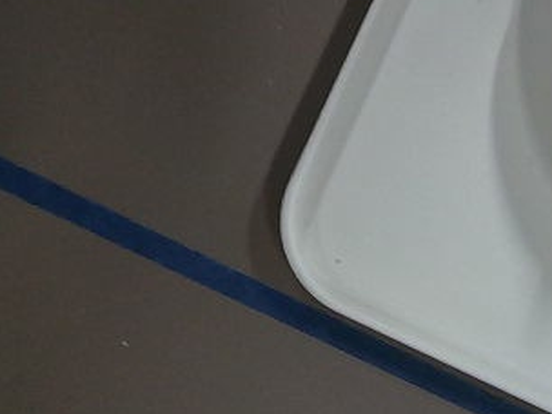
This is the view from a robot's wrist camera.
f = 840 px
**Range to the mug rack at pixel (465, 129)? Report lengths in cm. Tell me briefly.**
I don't see a mug rack.

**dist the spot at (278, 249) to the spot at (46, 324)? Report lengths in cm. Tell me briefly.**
roughly 8.4 centimeters

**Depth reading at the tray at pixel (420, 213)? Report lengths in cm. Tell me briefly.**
Its depth is about 32.6 centimeters.

